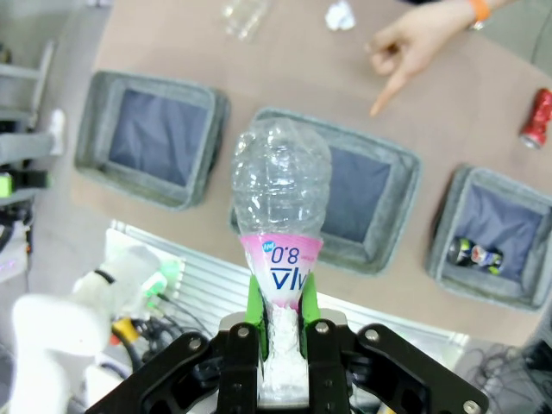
If the red can near (533, 133) is handed over to where the bottle near (282, 159) sits, which way does it travel in the image, right or left?
=> left
If a crop box centered on the bottle near (282, 159) were slid until it was centered on the red can near (533, 133), would it slide right or left?
=> right
If the camera may only move in a straight line, which of the bottle near (282, 159) or the red can near (533, 133) is the shorter trip to bump?
=> the bottle
